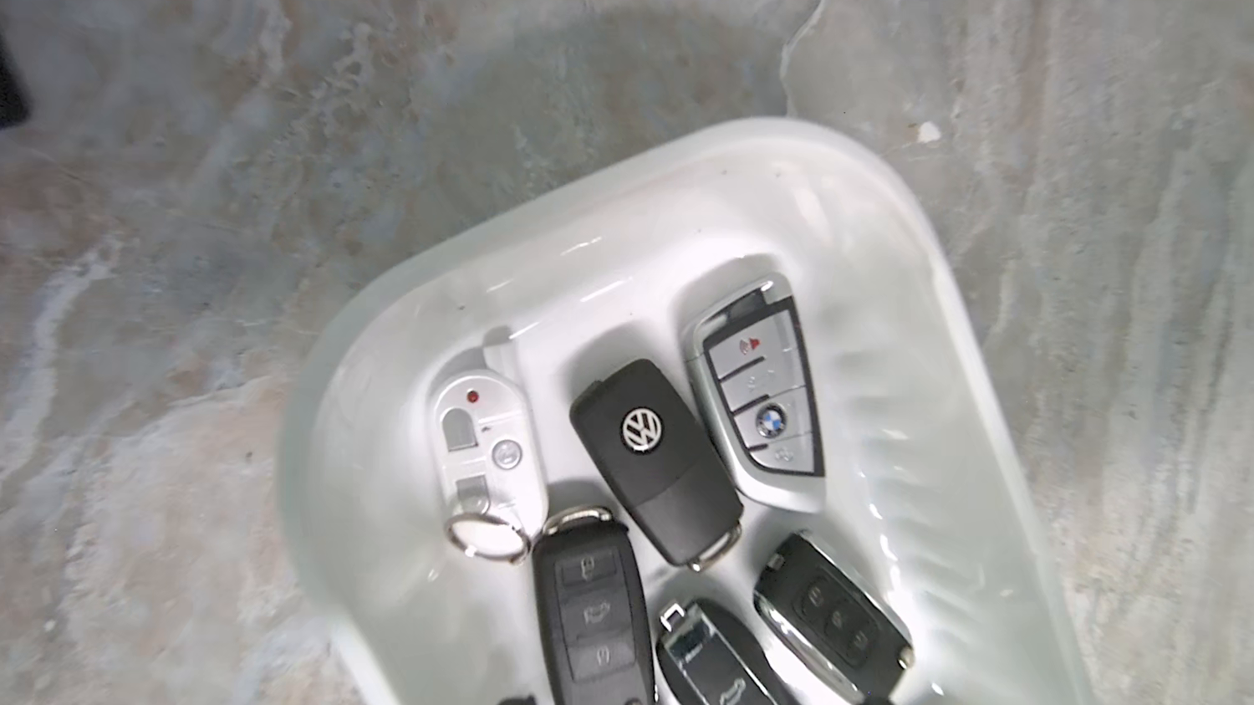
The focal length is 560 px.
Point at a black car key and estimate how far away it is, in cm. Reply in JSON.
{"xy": [653, 452], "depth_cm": 17.4}
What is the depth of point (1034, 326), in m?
0.21
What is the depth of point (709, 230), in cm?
18.2
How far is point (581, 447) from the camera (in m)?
0.19
